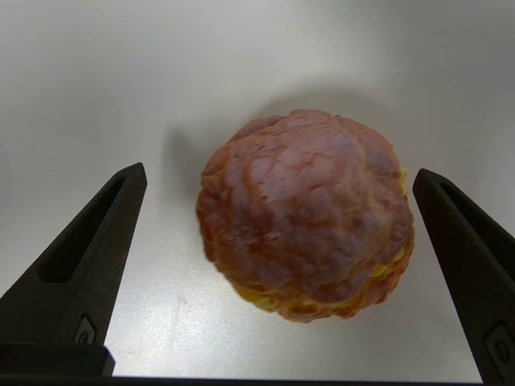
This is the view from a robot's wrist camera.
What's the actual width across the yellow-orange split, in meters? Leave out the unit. 0.065
